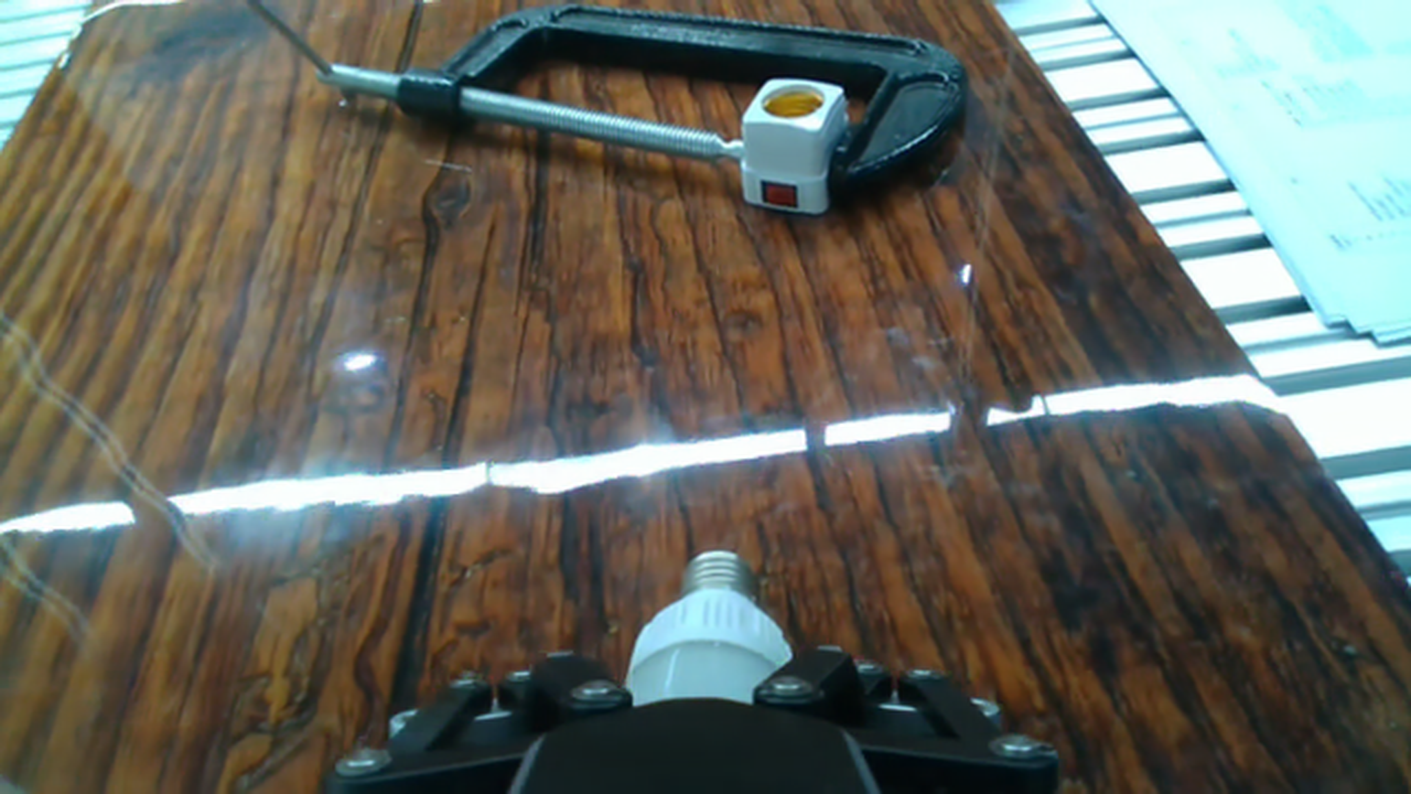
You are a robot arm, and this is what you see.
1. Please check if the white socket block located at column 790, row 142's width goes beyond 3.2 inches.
No
